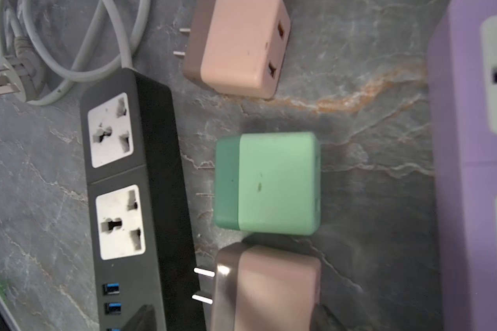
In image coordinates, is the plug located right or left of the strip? Right
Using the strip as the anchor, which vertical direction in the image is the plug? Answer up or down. Down
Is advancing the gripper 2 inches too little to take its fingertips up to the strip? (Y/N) Y
